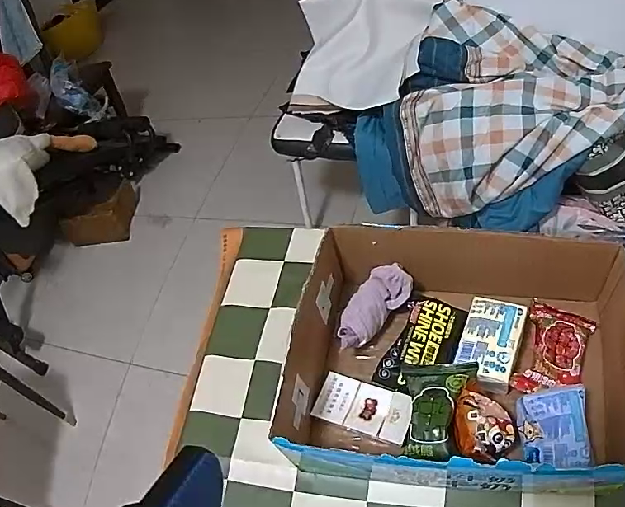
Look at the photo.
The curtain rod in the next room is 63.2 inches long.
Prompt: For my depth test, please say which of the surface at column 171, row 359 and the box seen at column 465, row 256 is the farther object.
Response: The surface at column 171, row 359

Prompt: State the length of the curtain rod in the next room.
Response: 63.2 inches

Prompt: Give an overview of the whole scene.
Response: An open cardboard box holding colourful packets, a small carton and a rolled-up cloth sits on a checked surface. Behind it, fabric is piled up beside a seat with a white sheet over it. Assorted clutter stands on the floor at the left.

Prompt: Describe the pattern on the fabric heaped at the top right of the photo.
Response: It has a plaid pattern of blue, orange and white checks.

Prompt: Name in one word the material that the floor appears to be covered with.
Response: Tiles

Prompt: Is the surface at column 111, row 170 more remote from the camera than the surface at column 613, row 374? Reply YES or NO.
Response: YES

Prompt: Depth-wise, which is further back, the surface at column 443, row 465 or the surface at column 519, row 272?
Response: The surface at column 519, row 272

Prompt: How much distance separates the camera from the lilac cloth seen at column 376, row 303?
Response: 55.1 cm

